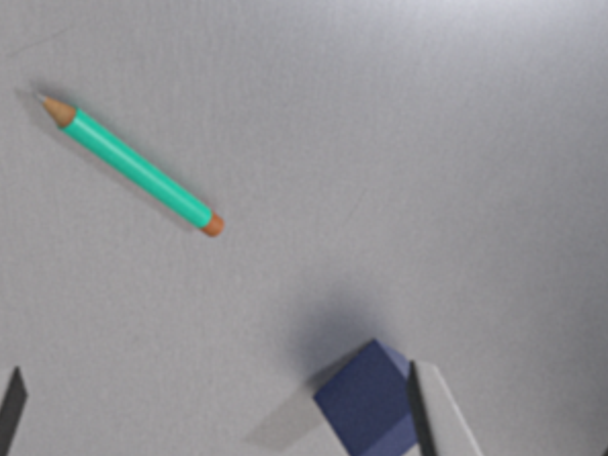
Q1. Need depth of the point at column 392, row 232 from the camera. (in meters)
A1. 0.466 m

Q2. Please determine how far apart the marker at column 132, row 164 and the point at column 175, row 93 are. (in meters)
A2. 0.039 m

Q3. Which one is less deep in the scene, the marker at column 132, row 164 or the block at column 371, row 405?
A3. the marker

Q4. Find the depth of the point at column 267, row 144. (in meters)
A4. 0.367 m

Q5. I'm trying to tell which is farther from the camera, the point at column 175, row 93 or the point at column 420, row 27.
A5. the point at column 420, row 27

